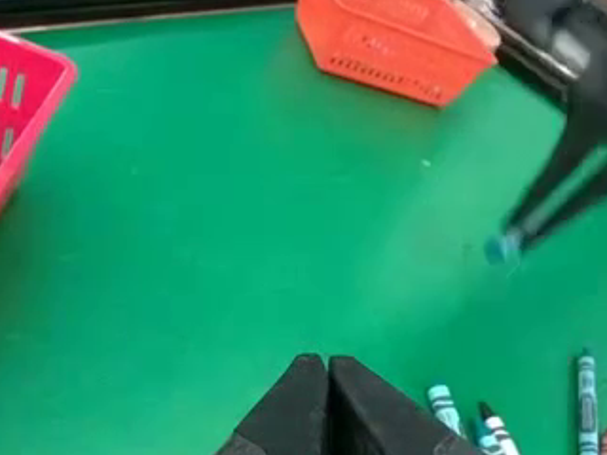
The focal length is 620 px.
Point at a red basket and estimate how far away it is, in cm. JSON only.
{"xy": [391, 38], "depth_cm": 47.2}
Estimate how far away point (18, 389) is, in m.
0.21
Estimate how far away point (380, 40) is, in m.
0.47
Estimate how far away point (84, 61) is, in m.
0.37
